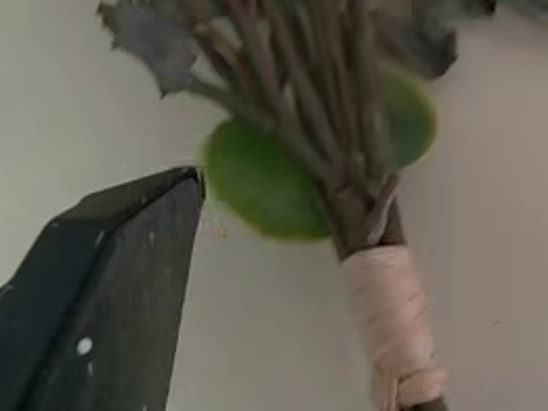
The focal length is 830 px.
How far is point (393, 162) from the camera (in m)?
0.156
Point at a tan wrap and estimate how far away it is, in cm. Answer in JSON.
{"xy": [397, 326], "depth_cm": 14.3}
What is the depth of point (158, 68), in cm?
15.4
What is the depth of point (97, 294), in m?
0.069
